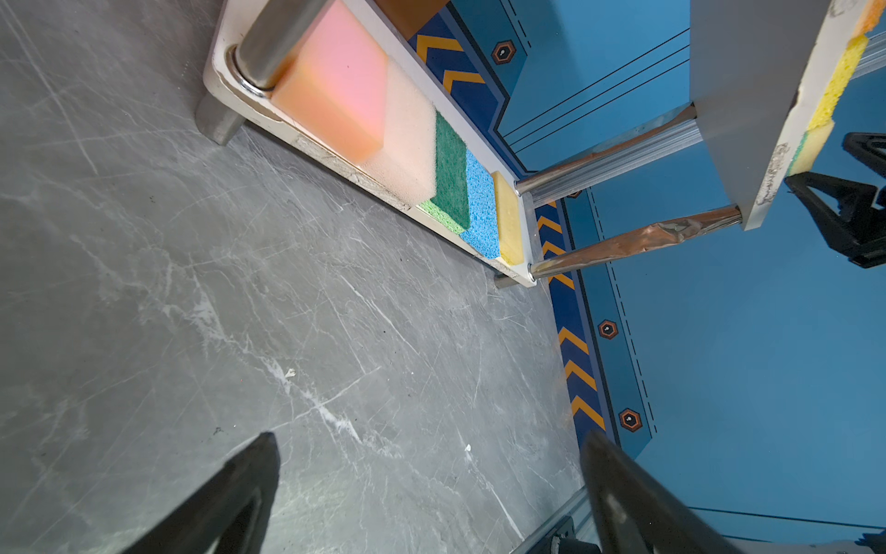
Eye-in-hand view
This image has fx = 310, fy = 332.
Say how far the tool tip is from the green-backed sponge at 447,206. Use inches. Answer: About 9.6 inches
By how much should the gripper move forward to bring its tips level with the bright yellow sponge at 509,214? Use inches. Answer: About 14.6 inches
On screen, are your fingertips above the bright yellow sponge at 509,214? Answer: No
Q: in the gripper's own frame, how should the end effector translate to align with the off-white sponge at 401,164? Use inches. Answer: Left by 0.8 inches; up by 1.9 inches
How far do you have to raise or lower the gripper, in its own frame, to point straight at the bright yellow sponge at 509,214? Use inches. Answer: Down by 1.7 inches
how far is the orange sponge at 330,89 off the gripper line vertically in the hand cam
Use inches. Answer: Up by 3.8 inches
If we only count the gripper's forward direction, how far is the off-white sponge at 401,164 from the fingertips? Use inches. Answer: About 7.9 inches
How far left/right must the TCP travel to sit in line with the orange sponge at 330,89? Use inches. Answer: Left by 2.4 inches
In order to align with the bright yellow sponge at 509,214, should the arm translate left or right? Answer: Right
